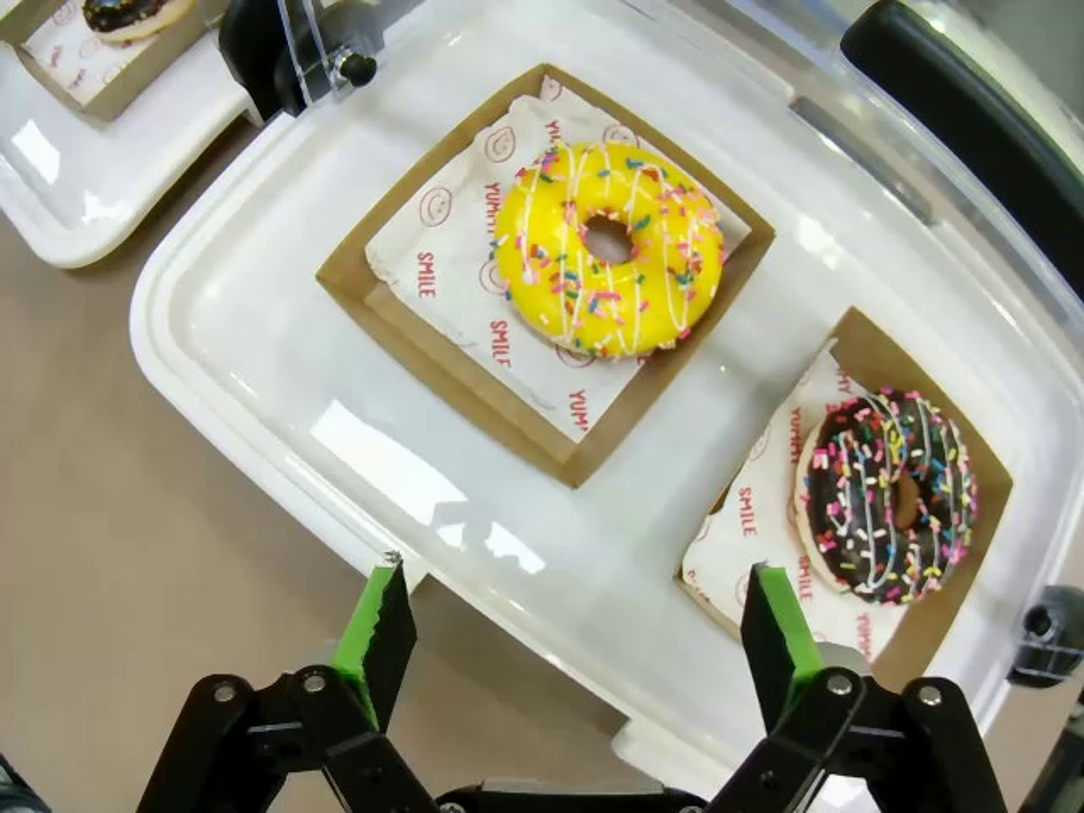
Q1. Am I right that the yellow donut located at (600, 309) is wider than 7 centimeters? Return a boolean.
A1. true

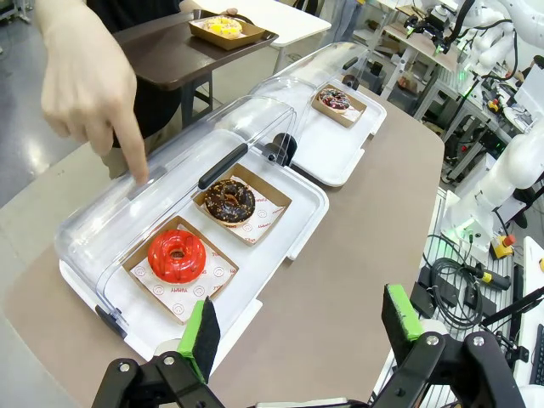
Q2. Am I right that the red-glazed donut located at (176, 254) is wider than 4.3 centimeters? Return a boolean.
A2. true

